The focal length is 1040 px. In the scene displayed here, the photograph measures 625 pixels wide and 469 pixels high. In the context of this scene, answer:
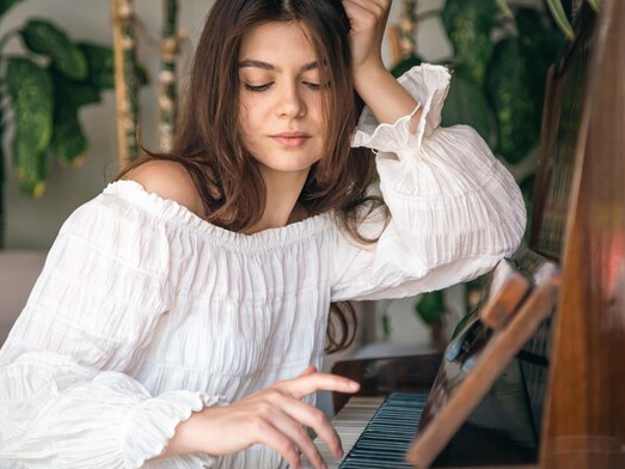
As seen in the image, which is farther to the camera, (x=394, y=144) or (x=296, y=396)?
(x=394, y=144)

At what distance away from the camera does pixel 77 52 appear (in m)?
4.40

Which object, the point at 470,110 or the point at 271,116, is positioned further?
the point at 470,110

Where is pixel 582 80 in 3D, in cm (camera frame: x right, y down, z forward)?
(36, -21, 140)

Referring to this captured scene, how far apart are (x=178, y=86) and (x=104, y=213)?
3.55 metres

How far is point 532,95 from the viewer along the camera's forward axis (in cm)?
416

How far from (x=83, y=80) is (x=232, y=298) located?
296 centimetres

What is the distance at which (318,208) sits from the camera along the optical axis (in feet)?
6.63

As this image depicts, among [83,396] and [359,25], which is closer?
[83,396]

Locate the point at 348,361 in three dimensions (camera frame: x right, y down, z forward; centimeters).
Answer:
(7, 26, 211)

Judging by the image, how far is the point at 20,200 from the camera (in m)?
5.07

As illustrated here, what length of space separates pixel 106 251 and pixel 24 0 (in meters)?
3.77

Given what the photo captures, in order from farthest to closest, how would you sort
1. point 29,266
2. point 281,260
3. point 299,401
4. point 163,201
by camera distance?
point 29,266 > point 281,260 > point 163,201 > point 299,401

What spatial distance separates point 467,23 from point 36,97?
177 centimetres

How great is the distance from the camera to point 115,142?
514 cm

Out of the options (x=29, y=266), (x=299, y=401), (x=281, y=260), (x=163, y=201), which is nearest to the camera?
(x=299, y=401)

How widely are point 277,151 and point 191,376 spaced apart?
15.7 inches

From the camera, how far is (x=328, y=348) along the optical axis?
2233mm

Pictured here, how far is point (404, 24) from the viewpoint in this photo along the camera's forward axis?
4.29 m

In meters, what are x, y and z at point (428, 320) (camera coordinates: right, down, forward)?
(0.49, 0.36, 4.43)

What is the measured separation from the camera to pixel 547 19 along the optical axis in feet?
15.0

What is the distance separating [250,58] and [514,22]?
283cm

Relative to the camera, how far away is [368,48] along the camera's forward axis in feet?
5.85
